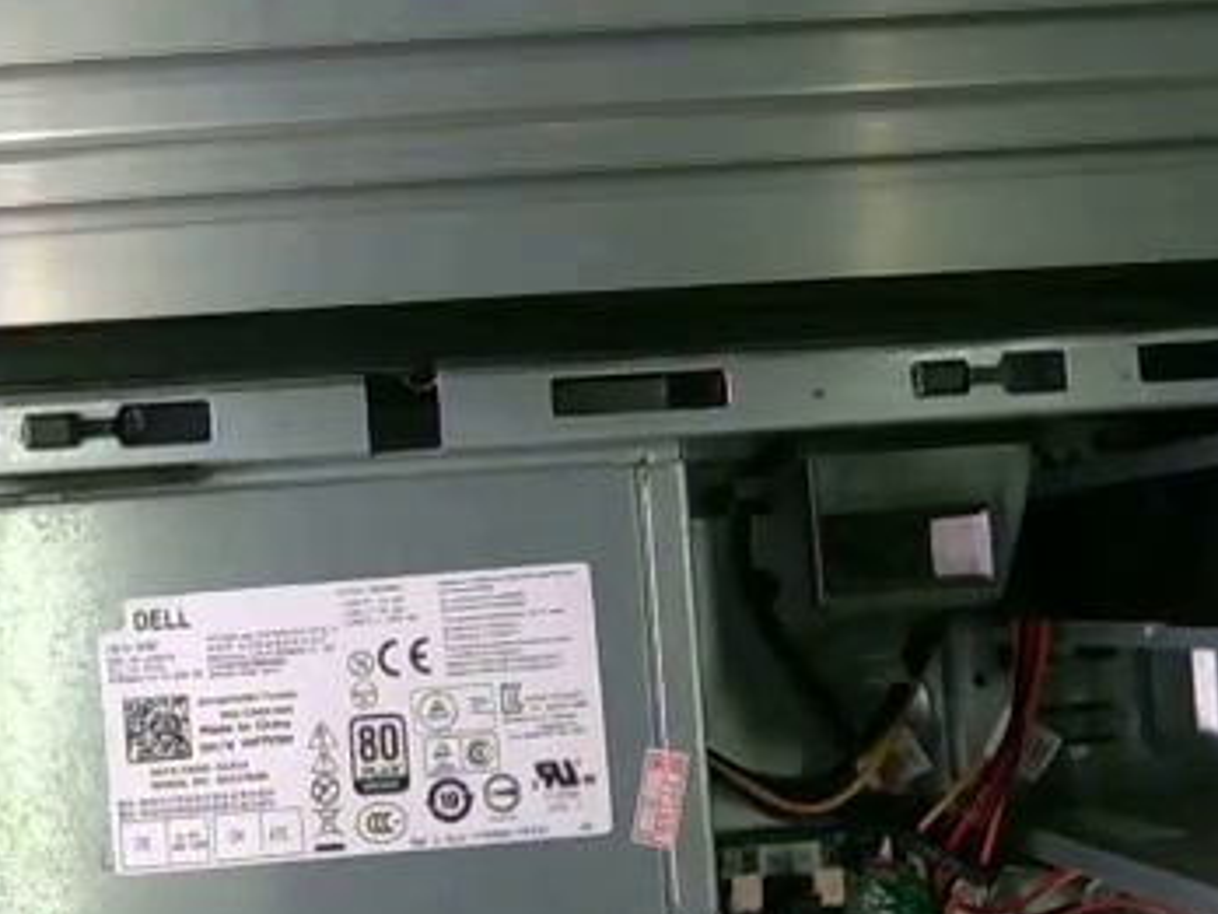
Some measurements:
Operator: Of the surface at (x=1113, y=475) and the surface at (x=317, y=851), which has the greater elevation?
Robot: The surface at (x=317, y=851).
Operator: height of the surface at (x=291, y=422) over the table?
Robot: 16.6 centimetres.
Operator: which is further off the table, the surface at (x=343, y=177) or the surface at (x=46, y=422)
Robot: The surface at (x=46, y=422).
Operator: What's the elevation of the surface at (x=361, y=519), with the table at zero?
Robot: 15.7 centimetres.
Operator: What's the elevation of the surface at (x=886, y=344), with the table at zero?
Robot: 16.6 centimetres.
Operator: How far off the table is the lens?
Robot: 37.3 centimetres.
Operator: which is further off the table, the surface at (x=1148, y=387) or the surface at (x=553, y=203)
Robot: The surface at (x=1148, y=387).
